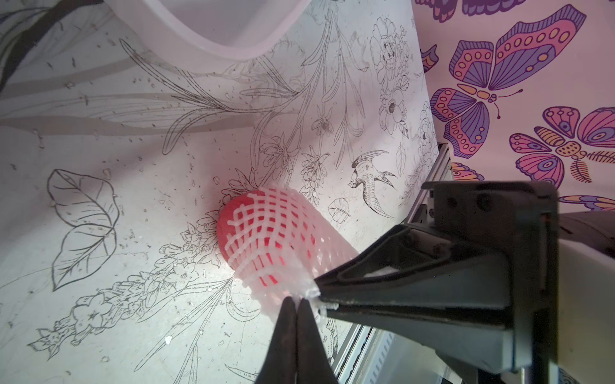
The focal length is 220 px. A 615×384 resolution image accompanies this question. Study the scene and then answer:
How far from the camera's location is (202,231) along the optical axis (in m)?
0.178

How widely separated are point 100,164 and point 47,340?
0.100 metres

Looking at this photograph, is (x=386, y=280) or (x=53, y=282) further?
(x=53, y=282)

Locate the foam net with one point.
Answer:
(332, 248)

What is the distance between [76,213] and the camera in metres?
0.130

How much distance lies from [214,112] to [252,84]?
4.8 cm

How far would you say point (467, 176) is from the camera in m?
0.590

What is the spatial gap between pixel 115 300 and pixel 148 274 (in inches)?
0.87

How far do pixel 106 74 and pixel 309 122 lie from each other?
6.94 inches

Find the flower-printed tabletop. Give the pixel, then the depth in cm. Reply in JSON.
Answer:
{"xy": [133, 199], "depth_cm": 14.8}

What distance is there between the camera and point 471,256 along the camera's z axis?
9.7 cm

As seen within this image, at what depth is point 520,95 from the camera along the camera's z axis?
1.407ft

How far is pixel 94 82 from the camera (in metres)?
0.133

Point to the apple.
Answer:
(227, 216)

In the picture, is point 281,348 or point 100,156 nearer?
point 281,348

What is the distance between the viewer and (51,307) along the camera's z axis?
125 millimetres

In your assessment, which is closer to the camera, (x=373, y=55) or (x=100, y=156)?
(x=100, y=156)

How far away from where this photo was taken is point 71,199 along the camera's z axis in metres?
0.128

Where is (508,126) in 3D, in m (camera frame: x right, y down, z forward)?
(0.463, -0.126, 0.469)

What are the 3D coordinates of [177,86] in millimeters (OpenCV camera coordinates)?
(-90, -72, 163)
